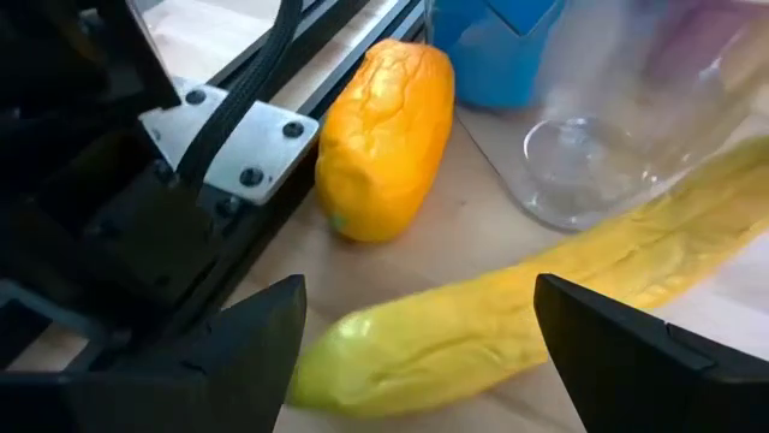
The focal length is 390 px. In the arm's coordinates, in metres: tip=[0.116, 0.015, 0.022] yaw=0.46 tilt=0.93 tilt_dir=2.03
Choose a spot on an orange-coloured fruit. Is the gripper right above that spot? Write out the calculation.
Orange-coloured fruit: at (386, 131)
Going straight down, the gripper lands at: (420, 307)
Error right in the picture ~ -0.011 m
Error up in the picture ~ 0.058 m
Picture right, in the arm's axes = (cos(yaw), sin(yaw)) = (cos(0.46), sin(0.46)) = (0.896, 0.444)
Picture up, in the arm's axes = (-sin(yaw), cos(yaw)) = (-0.444, 0.896)
Move = error right * picture right + error up * picture up = -0.011 * (0.896, 0.444) + 0.058 * (-0.444, 0.896) = (-0.036, 0.047) m
New position = tip + move = (0.116, 0.015) + (-0.036, 0.047) = (0.080, 0.062) m
Distance to move = sqrt((-0.036)**2 + 0.047**2) = 0.059 m
Lined up (within 0.02 m)? 0.059 >= 0.02, so no
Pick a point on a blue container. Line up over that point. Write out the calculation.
Blue container: at (489, 31)
Going straight down, the gripper lands at: (420, 307)
Error right in the picture ~ 0.038 m
Error up in the picture ~ 0.134 m
Picture right, in the arm's axes = (cos(yaw), sin(yaw)) = (cos(0.46), sin(0.46)) = (0.896, 0.444)
Picture up, in the arm's axes = (-sin(yaw), cos(yaw)) = (-0.444, 0.896)
Move = error right * picture right + error up * picture up = 0.038 * (0.896, 0.444) + 0.134 * (-0.444, 0.896) = (-0.025, 0.137) m
New position = tip + move = (0.116, 0.015) + (-0.025, 0.137) = (0.091, 0.152) m
Distance to move = sqrt((-0.025)**2 + 0.137**2) = 0.139 m
Lined up already (within 0.02 m)? 0.139 >= 0.02, so no
